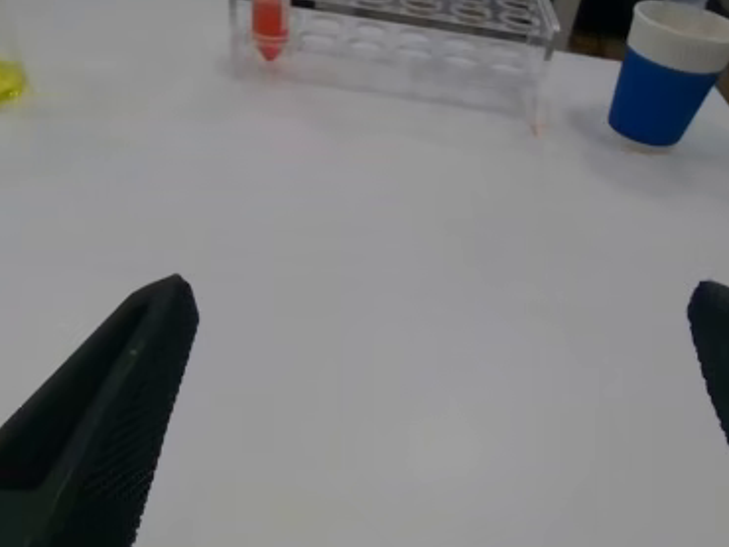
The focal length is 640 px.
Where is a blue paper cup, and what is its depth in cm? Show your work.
Pixel: (682, 38)
Endpoints: (659, 146), (693, 6)
Span in pixels = √((693 − 659)² + (146 − 6)²) = 144 px
Actual span ≈ 10.2 cm
Distance = focal length × actual span ÷ span in pixels = 640 × 10.2 ÷ 144 = 45.3 cm
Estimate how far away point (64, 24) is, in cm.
51.9
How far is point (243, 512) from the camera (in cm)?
24.2
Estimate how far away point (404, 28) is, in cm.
53.2
